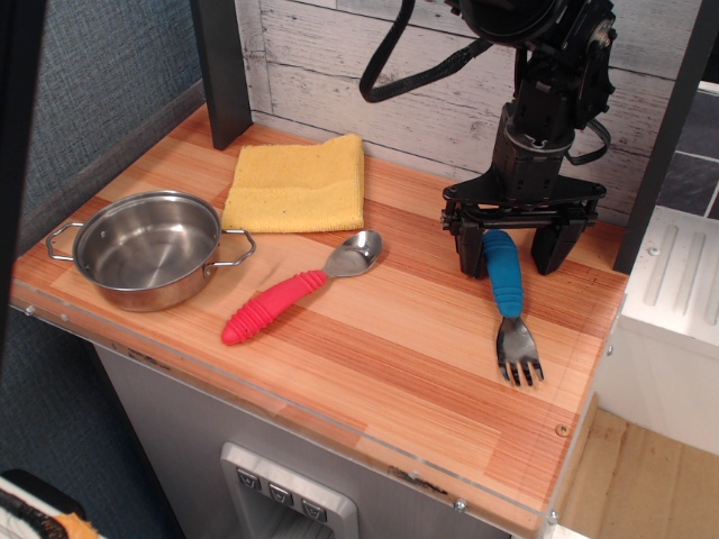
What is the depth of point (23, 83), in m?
0.135
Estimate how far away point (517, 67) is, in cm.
37.7
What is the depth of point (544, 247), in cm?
47.8
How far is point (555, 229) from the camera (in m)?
0.455
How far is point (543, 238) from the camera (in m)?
0.480
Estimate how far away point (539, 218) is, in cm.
44.3
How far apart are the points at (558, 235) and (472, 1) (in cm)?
20.4
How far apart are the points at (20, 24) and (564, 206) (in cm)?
37.6
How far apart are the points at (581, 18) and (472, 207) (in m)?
0.142
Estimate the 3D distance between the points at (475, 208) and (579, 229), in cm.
6.9
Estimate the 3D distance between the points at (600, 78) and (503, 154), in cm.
7.9
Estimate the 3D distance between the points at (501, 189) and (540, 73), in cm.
7.9
